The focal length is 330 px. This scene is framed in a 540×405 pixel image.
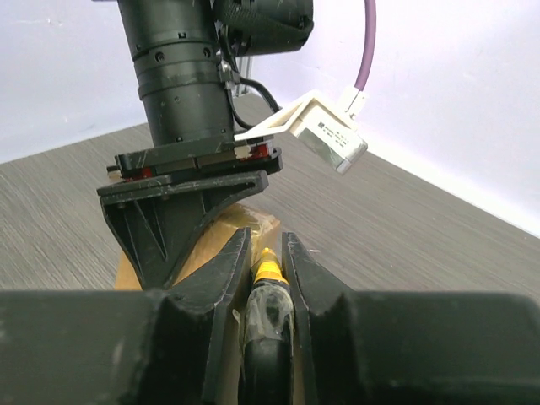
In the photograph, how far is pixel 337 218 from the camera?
51.8cm

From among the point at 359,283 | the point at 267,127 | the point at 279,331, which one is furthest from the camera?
the point at 359,283

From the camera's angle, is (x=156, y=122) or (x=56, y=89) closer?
(x=156, y=122)

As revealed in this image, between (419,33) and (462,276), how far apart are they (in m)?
0.425

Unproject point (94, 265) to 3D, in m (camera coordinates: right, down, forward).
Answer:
(-0.204, 0.073, 0.380)

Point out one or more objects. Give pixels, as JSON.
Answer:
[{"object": "yellow utility knife", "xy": [268, 283]}]

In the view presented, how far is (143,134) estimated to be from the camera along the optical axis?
613 mm

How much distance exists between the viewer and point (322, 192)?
56.5 centimetres

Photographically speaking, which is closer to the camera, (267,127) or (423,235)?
(267,127)

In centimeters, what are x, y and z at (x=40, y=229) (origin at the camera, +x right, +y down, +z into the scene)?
(-28.7, 3.4, 40.7)

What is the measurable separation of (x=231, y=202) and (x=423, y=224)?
452 millimetres

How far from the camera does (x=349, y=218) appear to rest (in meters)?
0.525

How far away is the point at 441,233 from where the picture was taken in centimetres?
53.4

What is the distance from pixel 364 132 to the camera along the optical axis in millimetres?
730

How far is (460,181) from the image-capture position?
2.115ft

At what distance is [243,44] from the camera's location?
21.6 centimetres

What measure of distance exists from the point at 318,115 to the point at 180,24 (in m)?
0.098

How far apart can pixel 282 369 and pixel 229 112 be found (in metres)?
0.176
